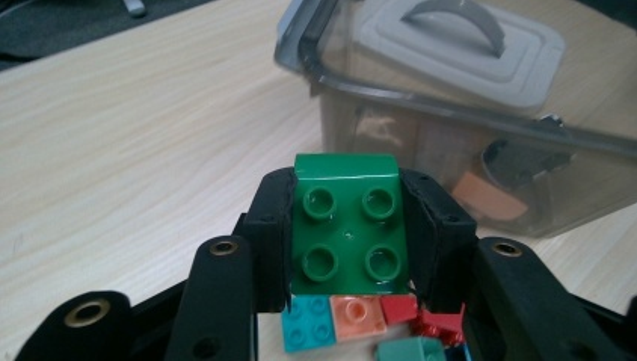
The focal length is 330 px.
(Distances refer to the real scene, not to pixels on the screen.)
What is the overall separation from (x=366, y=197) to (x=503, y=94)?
31.8 cm

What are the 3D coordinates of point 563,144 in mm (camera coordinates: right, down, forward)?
(114, -17, 151)

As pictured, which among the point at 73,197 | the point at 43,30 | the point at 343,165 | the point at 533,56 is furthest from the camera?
the point at 43,30

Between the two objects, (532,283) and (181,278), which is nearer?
(532,283)

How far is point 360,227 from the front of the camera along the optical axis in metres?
0.10

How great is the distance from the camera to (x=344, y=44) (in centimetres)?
28.2

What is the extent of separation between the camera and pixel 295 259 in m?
0.10

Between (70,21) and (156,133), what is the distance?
158.9 centimetres

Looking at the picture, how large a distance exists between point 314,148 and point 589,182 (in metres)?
0.20

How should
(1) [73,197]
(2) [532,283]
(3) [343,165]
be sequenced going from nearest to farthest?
1. (2) [532,283]
2. (3) [343,165]
3. (1) [73,197]

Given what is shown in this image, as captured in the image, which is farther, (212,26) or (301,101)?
(212,26)

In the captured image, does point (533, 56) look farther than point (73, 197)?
Yes

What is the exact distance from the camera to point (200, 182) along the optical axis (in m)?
0.28

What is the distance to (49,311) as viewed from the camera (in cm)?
22.4

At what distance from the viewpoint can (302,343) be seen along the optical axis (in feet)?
0.66

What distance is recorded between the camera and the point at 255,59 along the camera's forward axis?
14.62 inches

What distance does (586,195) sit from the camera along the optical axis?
19.6 cm

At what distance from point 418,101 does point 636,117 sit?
0.29m

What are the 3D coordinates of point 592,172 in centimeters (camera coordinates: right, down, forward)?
(14.8, -0.4, 17.6)

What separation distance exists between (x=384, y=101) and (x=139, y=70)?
312 mm

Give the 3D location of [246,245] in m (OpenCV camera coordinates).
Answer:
(-0.016, 0.014, 0.072)

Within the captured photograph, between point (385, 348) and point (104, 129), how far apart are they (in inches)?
12.16

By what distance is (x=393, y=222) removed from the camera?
0.322ft
